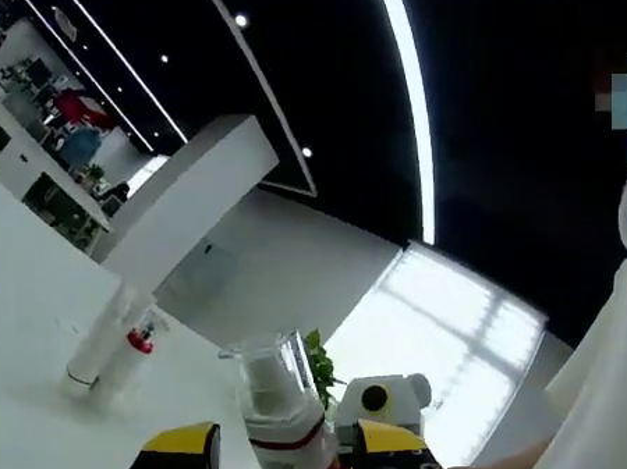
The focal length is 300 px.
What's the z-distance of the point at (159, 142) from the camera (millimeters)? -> 5061 millimeters.
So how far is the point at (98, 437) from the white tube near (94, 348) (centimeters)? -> 11.4 centimeters.
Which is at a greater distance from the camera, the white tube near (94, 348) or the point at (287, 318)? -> The point at (287, 318).
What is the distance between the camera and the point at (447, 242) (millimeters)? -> 2798 millimeters.
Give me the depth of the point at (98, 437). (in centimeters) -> 21.4 centimeters.
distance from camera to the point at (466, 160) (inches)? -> 80.1 inches.
